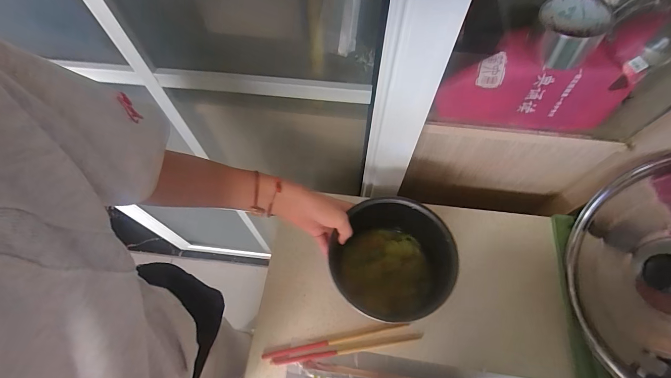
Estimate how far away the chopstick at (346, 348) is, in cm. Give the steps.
Endpoints: (270, 363), (423, 333)
Physical size ≈ 24.5 cm
Apparent size = sqrt((423 - 270)^2 + (363 - 333)^2) = 156 px
Focal length ≈ 320 px
Depth = focal length * physical size / apparent size = 320 * 24.5 / 156 = 50.3 cm
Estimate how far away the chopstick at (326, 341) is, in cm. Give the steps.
Endpoints: (261, 355), (407, 323)
Physical size ≈ 23.8 cm
Apparent size = sqrt((407 - 261)^2 + (355 - 323)^2) = 149 px
Depth = focal length * physical size / apparent size = 320 * 23.8 / 149 = 51.1 cm
